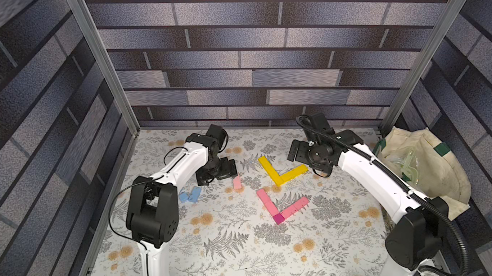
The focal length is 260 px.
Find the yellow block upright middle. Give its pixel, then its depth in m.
(277, 179), 1.053 m
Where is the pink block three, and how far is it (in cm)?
(272, 208), 96.8 cm
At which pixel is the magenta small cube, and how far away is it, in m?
(279, 218), 0.943 m
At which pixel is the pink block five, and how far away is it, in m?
(261, 193), 1.015 m
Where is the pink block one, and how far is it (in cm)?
(304, 200), 98.8 cm
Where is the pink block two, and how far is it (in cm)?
(287, 212), 95.2 cm
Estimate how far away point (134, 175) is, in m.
1.070
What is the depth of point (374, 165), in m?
0.546
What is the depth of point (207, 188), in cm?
103.3
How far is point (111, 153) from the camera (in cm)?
106.8
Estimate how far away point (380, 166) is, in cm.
54.6
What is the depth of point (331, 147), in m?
0.605
